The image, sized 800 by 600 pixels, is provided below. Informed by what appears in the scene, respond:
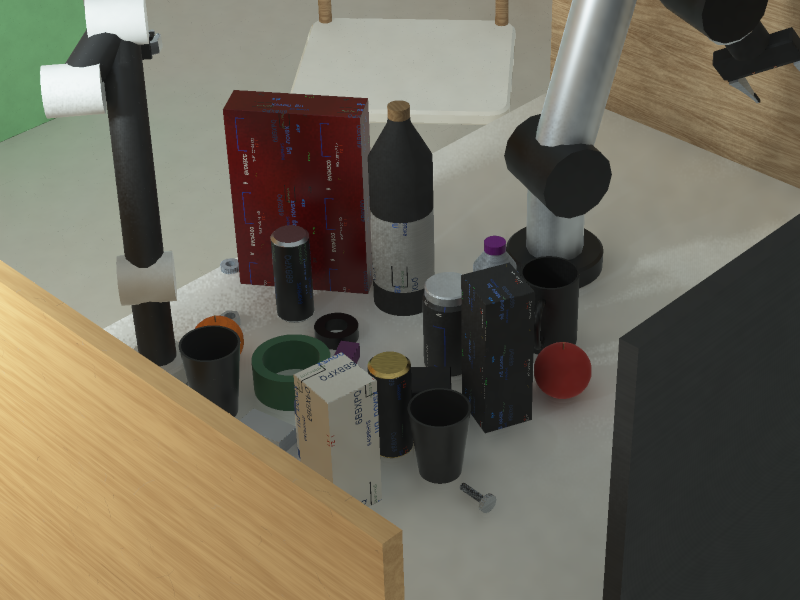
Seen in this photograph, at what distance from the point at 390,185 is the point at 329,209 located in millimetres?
130

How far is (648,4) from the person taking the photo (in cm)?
258.9

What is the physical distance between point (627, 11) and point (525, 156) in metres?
0.25

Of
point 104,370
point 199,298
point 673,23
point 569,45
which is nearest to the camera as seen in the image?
point 104,370

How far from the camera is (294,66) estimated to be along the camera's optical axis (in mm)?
4326

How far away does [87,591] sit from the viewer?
1.61 m

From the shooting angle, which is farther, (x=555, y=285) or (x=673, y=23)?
(x=673, y=23)

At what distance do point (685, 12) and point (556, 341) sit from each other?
1.586ft

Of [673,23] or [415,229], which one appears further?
[673,23]

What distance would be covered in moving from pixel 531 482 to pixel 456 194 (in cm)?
68.5

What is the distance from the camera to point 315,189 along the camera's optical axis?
2.24m

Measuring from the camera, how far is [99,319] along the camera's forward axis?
339.5 centimetres

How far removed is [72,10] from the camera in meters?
4.02

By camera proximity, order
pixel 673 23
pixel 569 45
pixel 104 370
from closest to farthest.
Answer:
pixel 104 370, pixel 569 45, pixel 673 23

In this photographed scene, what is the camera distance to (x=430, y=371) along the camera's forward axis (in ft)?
6.83

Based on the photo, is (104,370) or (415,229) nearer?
(104,370)

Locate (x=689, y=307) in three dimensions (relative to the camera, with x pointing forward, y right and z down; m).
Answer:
(1.349, 0.242, 0.006)

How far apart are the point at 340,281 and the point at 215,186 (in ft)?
5.14

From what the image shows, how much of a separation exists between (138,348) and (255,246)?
0.26 metres

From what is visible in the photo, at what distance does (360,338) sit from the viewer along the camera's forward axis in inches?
88.05

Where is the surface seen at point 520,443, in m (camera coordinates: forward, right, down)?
(2.044, 0.153, 0.182)

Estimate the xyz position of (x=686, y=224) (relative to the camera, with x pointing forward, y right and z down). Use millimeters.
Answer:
(2452, 435, -115)

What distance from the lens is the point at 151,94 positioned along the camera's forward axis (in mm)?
4217
